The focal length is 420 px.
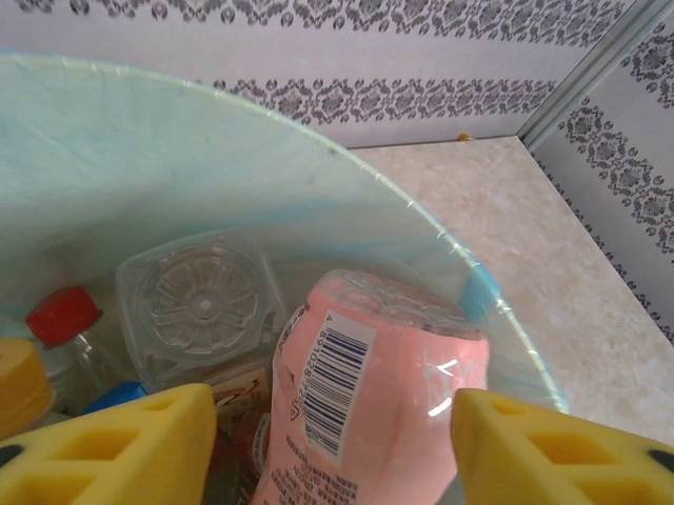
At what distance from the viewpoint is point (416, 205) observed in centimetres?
14.5

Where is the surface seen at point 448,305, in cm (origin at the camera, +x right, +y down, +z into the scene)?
(4.0, 1.7, 13.9)

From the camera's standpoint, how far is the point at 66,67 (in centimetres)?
13.2

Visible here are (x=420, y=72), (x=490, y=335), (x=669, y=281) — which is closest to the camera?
(x=490, y=335)

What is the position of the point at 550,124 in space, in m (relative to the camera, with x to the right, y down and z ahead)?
(0.407, -0.243, 0.759)

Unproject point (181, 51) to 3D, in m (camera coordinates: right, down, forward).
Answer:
(-0.141, -0.195, 0.390)

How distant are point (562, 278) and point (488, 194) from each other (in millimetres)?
166

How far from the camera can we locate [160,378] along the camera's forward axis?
196mm

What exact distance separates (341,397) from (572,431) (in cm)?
5.9

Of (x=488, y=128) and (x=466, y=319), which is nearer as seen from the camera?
(x=466, y=319)

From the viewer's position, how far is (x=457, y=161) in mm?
668

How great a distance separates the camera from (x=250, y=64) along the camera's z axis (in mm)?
433

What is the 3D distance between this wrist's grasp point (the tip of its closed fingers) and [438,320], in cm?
4.8

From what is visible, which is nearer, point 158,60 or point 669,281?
point 158,60

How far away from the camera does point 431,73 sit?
0.559 m

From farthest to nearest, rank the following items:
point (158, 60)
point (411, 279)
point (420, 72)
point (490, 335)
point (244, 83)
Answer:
point (420, 72)
point (244, 83)
point (158, 60)
point (411, 279)
point (490, 335)

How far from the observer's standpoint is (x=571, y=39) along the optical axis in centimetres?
61.6

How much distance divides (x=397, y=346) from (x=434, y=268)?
4.3 centimetres

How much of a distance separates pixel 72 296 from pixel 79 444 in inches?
6.94

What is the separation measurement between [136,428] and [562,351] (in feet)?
1.885

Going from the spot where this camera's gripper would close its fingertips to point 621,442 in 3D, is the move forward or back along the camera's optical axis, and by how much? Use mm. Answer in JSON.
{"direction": "back", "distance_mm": 28}

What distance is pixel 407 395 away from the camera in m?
0.109

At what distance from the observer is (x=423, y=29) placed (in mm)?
489

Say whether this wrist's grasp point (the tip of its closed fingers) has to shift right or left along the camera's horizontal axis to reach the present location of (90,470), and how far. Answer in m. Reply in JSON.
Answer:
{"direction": "left", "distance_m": 0.035}

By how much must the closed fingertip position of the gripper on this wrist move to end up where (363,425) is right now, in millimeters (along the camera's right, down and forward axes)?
(8, 11, 18)

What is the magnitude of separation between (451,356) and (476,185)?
58.5cm

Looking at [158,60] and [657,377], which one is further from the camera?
[657,377]
